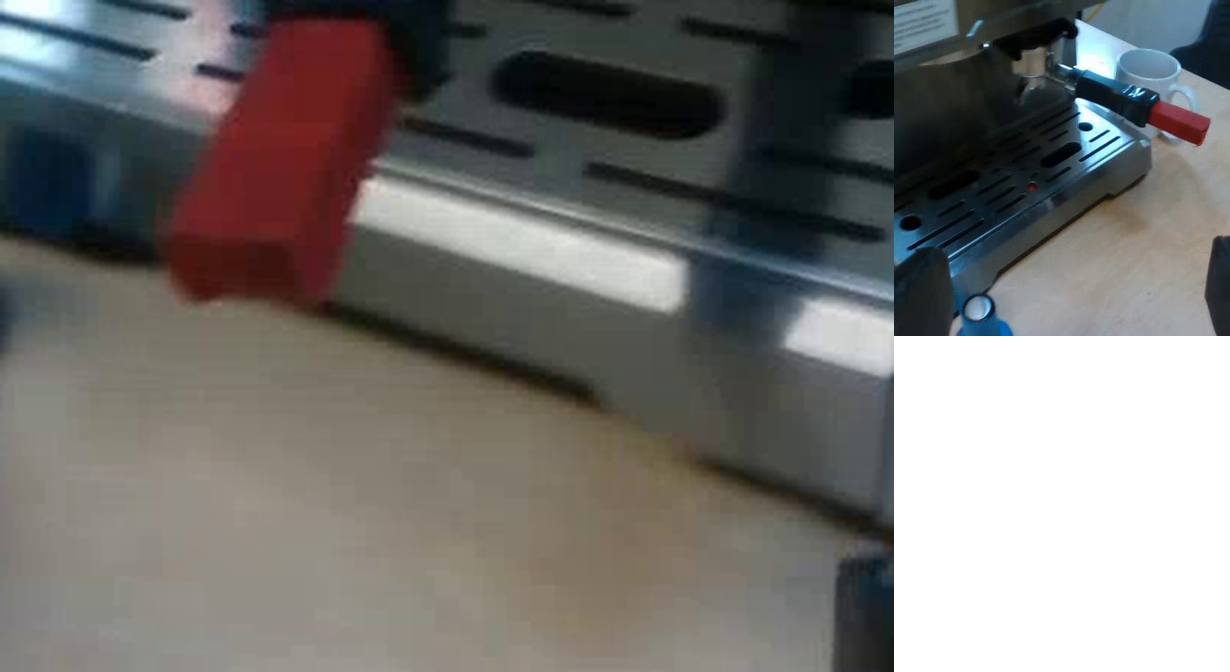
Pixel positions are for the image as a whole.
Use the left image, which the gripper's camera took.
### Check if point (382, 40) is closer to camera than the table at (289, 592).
Yes

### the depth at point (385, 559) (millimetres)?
415 mm

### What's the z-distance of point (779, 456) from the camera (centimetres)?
38.6 cm

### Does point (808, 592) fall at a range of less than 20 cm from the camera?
No

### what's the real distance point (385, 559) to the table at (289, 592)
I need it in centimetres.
2.3 cm

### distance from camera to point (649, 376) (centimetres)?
39.2 cm

